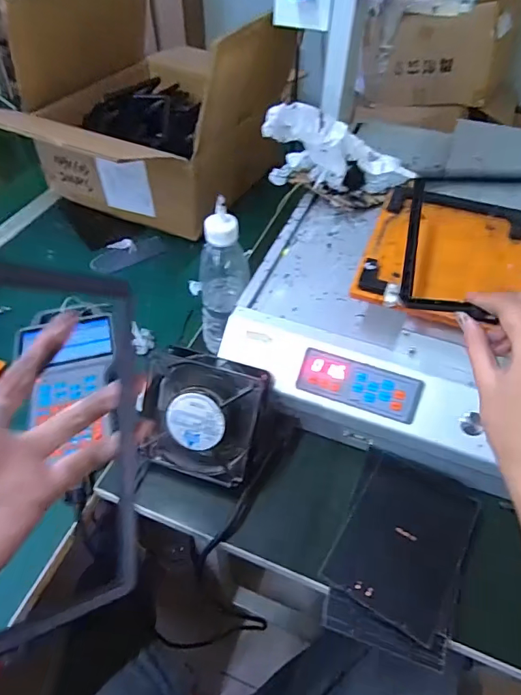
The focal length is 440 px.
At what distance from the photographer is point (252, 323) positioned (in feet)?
1.51

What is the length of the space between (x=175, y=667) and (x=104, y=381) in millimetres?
763

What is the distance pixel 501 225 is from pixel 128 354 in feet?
1.54

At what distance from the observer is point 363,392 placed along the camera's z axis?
1.395ft

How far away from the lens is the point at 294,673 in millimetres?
662

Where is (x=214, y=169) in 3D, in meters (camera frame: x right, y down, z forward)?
(-0.075, -0.287, 0.728)

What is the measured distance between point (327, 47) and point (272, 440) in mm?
534

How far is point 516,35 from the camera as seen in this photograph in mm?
1637

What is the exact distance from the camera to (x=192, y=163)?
0.66m

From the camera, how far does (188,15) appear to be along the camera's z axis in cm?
198.8

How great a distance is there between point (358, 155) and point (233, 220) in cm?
22.2

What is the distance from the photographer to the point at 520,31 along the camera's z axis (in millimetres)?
1629

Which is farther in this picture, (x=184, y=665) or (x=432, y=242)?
(x=184, y=665)

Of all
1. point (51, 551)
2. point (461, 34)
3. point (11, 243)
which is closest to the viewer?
point (51, 551)

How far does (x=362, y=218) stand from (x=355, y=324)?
0.647 ft

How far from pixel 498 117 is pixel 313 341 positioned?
6.213ft

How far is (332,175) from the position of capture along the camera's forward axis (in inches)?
23.20

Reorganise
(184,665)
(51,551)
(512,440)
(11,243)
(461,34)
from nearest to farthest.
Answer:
(512,440) → (51,551) → (11,243) → (184,665) → (461,34)

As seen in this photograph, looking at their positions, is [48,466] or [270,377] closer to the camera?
[48,466]

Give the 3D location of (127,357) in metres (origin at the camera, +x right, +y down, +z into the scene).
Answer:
(-0.177, 0.014, 0.579)

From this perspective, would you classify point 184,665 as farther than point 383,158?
Yes

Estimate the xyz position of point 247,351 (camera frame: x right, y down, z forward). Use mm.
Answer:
(-14, 5, 452)

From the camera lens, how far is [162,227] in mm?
762
